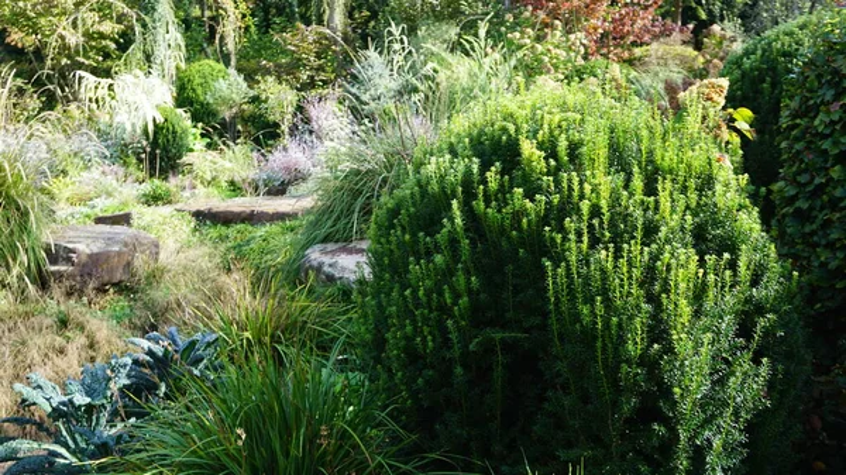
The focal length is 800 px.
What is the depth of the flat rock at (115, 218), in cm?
823.4
